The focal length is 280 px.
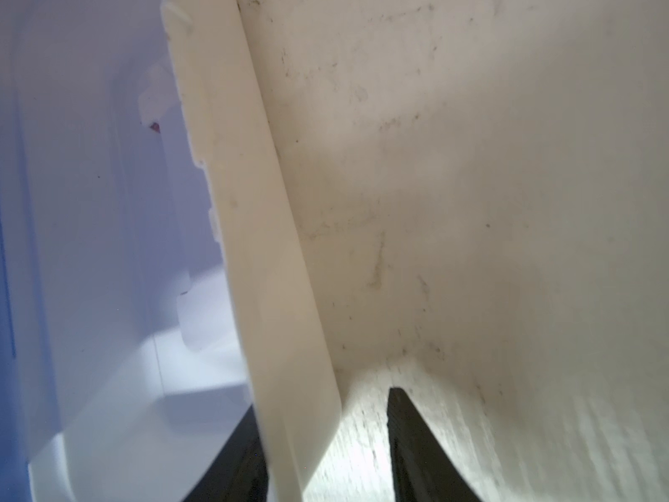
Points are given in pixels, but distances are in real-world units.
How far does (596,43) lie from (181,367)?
0.222m

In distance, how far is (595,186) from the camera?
8.5cm

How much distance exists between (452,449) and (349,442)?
41mm

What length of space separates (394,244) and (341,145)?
45 mm

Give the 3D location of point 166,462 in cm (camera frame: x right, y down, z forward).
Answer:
(-10.4, 12.2, 17.4)

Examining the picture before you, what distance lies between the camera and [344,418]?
0.405ft

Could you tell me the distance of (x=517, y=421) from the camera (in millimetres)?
95

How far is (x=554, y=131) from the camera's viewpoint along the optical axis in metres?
0.089

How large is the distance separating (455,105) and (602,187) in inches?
1.97

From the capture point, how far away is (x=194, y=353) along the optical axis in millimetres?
159

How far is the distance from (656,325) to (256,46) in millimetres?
181

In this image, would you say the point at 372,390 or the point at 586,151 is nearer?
the point at 586,151

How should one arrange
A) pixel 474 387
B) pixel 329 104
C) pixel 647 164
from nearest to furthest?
1. pixel 647 164
2. pixel 474 387
3. pixel 329 104

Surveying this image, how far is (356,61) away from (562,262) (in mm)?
102

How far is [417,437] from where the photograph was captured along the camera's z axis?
72 millimetres

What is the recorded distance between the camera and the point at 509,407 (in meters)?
0.096

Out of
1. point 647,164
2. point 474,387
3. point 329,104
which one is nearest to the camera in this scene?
point 647,164

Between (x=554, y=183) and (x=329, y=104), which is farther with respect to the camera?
(x=329, y=104)

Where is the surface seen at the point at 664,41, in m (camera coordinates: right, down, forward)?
(0.090, -0.054, 0.077)

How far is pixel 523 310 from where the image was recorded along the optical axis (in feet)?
0.308

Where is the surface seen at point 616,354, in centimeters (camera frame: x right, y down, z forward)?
(8.2, 2.8, 8.4)

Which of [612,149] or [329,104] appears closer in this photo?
[612,149]

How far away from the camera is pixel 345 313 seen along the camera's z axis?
122 millimetres
